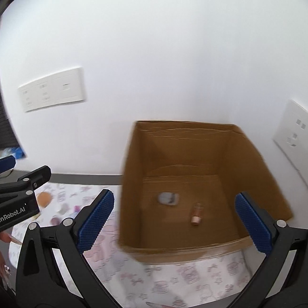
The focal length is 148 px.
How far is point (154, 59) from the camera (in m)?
0.250
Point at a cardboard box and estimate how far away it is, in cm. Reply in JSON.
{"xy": [256, 171], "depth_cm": 28.0}
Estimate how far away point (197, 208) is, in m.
0.381
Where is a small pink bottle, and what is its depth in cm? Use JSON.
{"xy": [196, 214], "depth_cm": 36.4}
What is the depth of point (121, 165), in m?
0.438
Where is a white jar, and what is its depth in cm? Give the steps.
Position in the image: (168, 198)
Edges: (157, 197), (178, 199)
Size in pixels = sqrt((178 - 157)^2 + (199 - 197)^2) = 21 px
Real size: about 5.8 cm
Distance = focal length * real size / size in pixels = 148 * 5.8 / 21 = 40.9 cm
